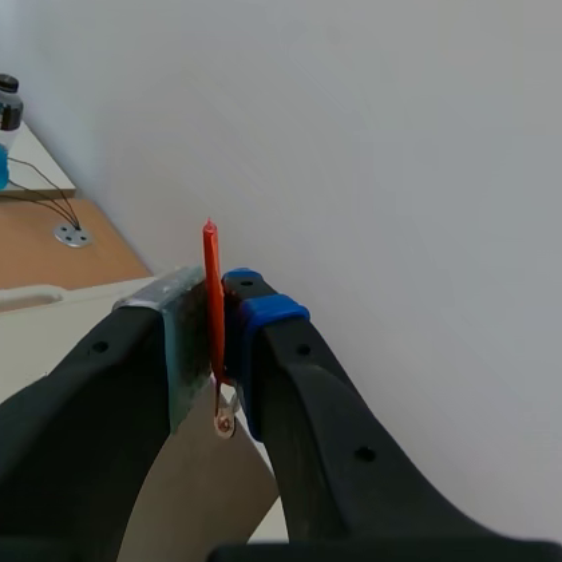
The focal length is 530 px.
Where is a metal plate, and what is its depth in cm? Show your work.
Position in the image: (78, 238)
Edges: (54, 229), (91, 243)
Apparent size = √((91 − 54)² + (243 − 229)²) = 40 px
Real size ≈ 7.5 cm
Distance = focal length × real size / apparent size = 530 × 7.5 / 40 = 99.4 cm
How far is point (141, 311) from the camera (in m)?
0.103
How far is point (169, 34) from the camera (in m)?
0.906
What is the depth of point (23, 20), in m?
1.217
